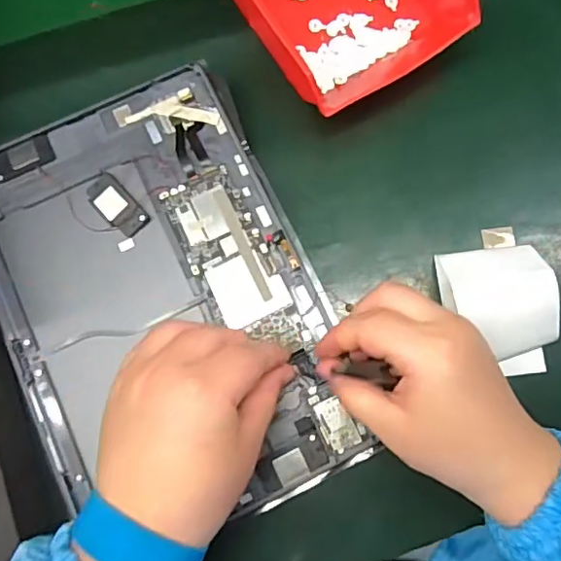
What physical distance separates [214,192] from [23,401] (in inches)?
6.12

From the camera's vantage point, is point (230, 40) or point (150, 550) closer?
point (150, 550)

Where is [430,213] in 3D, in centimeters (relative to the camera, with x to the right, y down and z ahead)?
(9.8, -4.4, 36.0)

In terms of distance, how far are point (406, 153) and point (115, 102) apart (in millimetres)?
190

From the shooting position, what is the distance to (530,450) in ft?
0.874

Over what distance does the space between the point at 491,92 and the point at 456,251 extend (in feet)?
0.386

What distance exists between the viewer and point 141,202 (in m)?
0.345

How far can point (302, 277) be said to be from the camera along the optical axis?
33.3 cm

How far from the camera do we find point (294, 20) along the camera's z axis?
0.377 metres

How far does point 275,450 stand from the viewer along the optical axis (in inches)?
12.63

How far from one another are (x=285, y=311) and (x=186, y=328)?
6.1cm

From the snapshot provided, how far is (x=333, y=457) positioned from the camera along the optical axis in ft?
1.030

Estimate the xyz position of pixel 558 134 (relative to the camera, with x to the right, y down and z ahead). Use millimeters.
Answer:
(191, -100, 365)

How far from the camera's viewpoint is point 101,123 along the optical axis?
1.176 ft

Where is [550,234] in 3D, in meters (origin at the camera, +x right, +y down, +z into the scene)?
(0.177, -0.030, 0.353)

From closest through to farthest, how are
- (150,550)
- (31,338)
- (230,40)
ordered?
(150,550) → (31,338) → (230,40)

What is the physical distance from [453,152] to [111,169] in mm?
221

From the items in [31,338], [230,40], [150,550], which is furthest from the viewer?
[230,40]

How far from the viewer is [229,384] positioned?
0.845 ft

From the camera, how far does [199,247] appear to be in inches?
13.37

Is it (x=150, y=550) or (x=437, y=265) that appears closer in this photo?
(x=150, y=550)

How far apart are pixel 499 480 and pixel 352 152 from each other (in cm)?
21.6
